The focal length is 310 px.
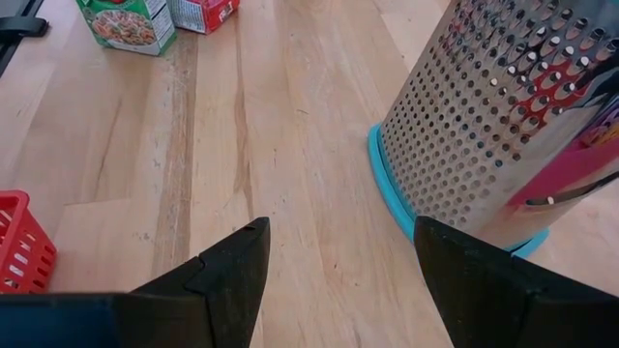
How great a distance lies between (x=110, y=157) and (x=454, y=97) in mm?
266

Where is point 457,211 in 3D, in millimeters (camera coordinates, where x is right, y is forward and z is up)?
(94, 198, -22)

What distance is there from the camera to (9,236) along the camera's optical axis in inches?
6.43

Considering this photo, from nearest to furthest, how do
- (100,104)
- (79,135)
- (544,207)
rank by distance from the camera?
1. (544,207)
2. (79,135)
3. (100,104)

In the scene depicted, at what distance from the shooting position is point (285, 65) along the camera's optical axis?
13.59 inches

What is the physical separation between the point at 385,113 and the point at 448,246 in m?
0.249

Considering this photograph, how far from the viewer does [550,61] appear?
0.426 feet

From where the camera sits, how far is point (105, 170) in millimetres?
253

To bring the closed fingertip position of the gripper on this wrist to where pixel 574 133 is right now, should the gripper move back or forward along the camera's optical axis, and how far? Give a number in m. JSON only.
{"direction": "forward", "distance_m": 0.023}

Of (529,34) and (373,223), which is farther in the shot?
(373,223)

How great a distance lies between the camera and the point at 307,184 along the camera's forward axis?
0.262 metres

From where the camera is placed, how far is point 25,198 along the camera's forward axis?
0.174 meters

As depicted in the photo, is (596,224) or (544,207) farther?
(596,224)

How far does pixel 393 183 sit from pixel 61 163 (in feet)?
0.892

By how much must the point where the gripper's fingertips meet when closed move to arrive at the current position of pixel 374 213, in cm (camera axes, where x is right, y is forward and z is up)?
(4.1, 14.2, -1.1)

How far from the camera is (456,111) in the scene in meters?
0.182

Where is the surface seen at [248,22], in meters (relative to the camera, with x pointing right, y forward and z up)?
(-0.078, 0.385, 0.190)

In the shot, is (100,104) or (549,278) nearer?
(549,278)

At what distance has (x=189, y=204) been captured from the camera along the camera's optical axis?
243mm

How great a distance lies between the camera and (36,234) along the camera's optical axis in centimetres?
18.6

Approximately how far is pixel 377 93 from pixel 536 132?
0.204 metres

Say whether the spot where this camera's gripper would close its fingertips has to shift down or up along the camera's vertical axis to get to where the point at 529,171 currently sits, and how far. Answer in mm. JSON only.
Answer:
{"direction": "up", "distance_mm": 21}

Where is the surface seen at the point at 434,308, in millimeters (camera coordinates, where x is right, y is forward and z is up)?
(85, 214, -91)

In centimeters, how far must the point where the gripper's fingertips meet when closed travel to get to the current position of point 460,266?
4.1

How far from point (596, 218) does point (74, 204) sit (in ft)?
1.393

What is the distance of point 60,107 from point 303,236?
255 millimetres

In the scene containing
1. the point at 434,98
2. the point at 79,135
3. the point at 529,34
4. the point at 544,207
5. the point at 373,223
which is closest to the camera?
the point at 529,34
